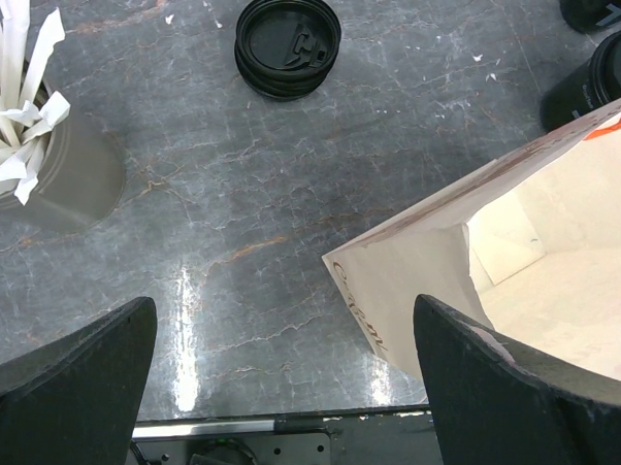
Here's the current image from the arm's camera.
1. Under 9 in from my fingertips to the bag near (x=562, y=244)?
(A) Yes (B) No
(B)
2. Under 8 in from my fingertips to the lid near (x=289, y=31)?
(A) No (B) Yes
(A)
